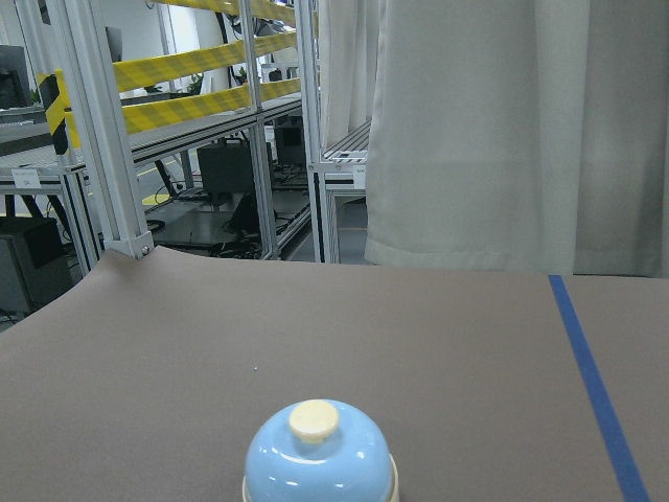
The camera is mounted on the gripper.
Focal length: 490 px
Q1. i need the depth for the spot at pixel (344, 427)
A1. 20.4 cm from the camera.

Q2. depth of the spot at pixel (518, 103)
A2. Close to 88.3 cm.

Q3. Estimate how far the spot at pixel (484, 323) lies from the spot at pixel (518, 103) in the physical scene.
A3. ~67.2 cm

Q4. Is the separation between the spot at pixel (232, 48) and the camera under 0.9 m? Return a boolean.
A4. False

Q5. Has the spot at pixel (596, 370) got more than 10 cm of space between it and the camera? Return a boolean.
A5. True

